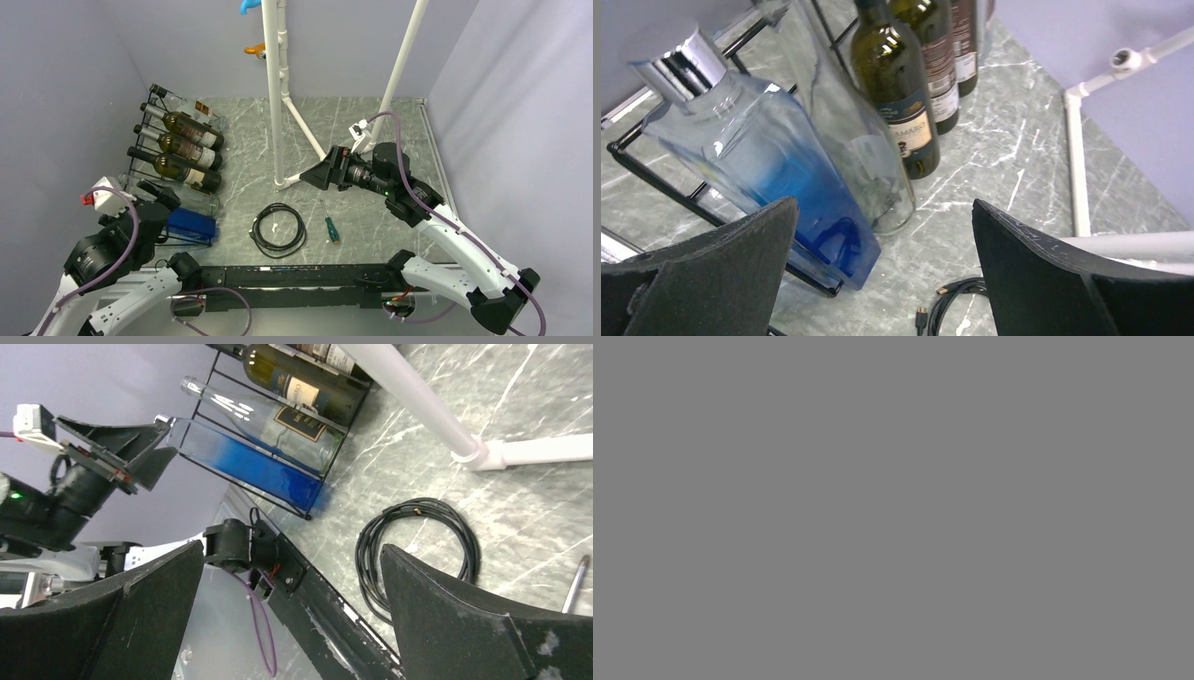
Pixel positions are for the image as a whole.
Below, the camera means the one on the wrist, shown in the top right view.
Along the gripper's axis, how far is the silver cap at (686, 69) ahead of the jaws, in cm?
3.1 centimetres
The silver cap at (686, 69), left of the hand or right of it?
left
